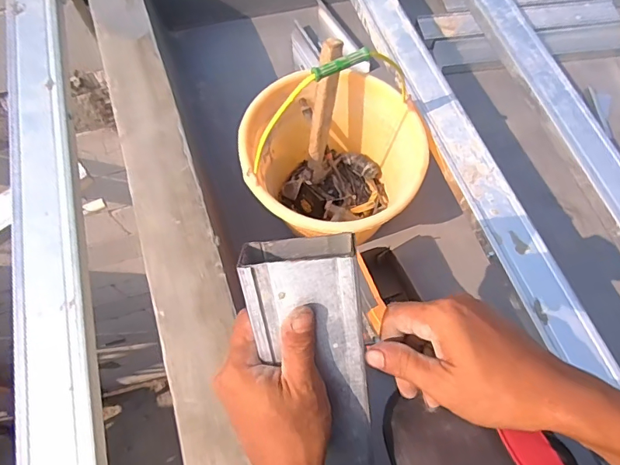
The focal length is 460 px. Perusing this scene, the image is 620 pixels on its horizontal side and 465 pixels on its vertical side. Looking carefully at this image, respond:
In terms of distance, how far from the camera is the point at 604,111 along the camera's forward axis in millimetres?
965

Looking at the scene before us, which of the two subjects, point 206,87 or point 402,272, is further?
point 206,87

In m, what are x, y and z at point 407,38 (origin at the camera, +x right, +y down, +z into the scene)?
(0.187, -0.369, 0.851)

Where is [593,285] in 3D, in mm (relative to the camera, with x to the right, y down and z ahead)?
(551, 103, 843)

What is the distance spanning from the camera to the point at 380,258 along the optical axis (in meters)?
0.813

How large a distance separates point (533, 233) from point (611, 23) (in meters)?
0.762

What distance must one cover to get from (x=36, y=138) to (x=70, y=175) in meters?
0.085

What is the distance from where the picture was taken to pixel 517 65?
815mm

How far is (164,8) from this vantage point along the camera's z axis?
3.523ft

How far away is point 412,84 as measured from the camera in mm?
804

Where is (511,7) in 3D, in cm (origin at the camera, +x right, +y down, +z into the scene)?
(40.7, -45.4, 88.0)

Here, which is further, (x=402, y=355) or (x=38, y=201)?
(x=38, y=201)

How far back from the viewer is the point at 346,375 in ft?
1.138

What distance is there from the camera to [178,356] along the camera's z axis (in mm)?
595

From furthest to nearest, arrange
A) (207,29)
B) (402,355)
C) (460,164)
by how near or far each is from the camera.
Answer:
(207,29), (460,164), (402,355)

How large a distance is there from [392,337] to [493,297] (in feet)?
1.763

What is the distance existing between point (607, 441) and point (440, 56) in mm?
1005

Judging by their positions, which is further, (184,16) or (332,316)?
(184,16)

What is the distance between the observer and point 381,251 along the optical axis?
0.818m

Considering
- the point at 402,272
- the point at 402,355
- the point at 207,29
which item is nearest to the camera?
the point at 402,355

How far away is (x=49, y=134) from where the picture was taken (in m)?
0.720

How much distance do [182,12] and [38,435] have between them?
0.923m

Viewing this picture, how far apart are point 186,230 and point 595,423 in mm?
546
